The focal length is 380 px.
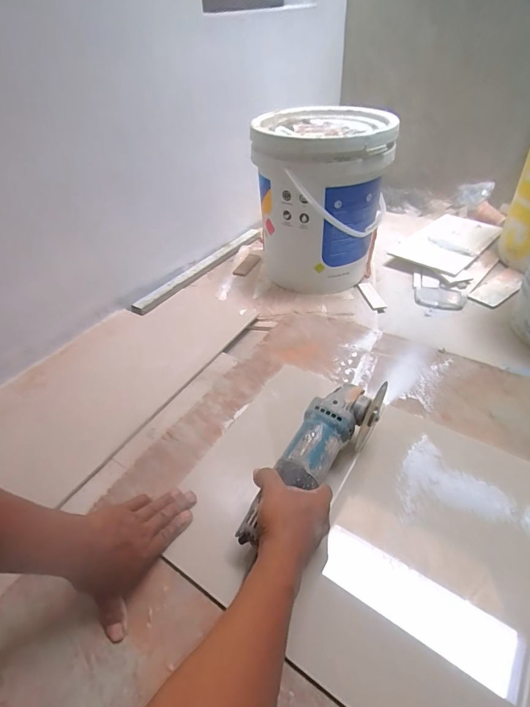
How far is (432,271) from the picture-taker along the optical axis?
3.068ft

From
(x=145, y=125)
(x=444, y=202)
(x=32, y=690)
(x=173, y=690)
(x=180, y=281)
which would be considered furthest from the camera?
(x=444, y=202)

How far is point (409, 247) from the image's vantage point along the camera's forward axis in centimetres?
101.6

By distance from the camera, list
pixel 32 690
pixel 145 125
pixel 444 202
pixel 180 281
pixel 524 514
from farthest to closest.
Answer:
pixel 444 202
pixel 180 281
pixel 145 125
pixel 524 514
pixel 32 690

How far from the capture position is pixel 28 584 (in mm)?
470

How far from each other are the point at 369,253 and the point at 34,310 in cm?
75.3

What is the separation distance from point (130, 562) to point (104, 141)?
2.244 feet

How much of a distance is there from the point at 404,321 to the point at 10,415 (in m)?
0.801

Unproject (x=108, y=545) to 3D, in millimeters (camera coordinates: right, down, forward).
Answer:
(-164, 202, 403)

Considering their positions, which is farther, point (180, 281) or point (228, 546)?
point (180, 281)

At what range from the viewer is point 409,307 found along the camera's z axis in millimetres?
873

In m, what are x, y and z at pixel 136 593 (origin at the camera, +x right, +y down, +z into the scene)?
(-0.152, 0.283, 0.452)

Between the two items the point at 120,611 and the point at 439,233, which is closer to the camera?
the point at 120,611

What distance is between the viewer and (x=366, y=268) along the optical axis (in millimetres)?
960

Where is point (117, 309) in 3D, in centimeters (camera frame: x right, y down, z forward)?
(-34.6, -10.3, 90.2)

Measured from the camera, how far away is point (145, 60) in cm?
72.2

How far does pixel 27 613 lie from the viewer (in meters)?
0.441

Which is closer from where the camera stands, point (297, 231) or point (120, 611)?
point (120, 611)

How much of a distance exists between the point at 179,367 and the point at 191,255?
42.2 centimetres

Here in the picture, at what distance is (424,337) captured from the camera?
80.4 centimetres

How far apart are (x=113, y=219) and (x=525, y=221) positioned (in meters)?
0.943

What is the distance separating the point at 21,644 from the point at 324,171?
0.800m

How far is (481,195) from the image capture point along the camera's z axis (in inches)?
47.78
